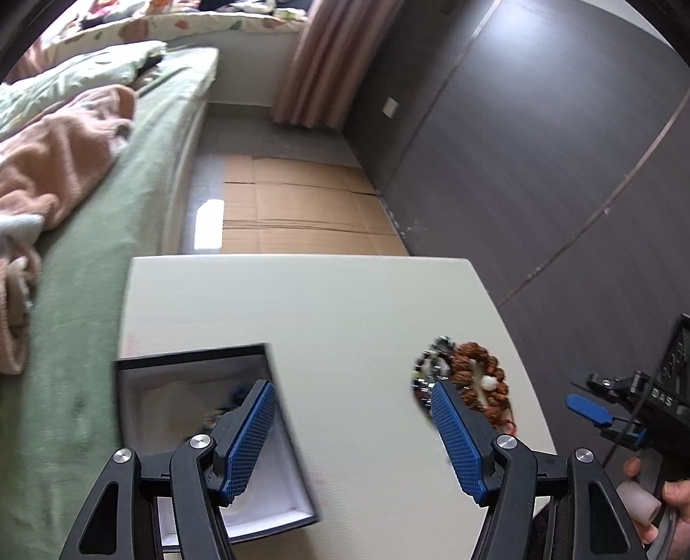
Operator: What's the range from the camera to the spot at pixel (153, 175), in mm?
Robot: 339
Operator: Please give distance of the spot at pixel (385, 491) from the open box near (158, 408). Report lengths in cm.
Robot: 18.4
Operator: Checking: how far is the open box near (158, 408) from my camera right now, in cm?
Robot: 14.5
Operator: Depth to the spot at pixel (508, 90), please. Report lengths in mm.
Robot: 636
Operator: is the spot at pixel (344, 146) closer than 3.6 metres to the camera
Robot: yes
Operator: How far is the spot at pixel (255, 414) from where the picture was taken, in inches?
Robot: 3.4
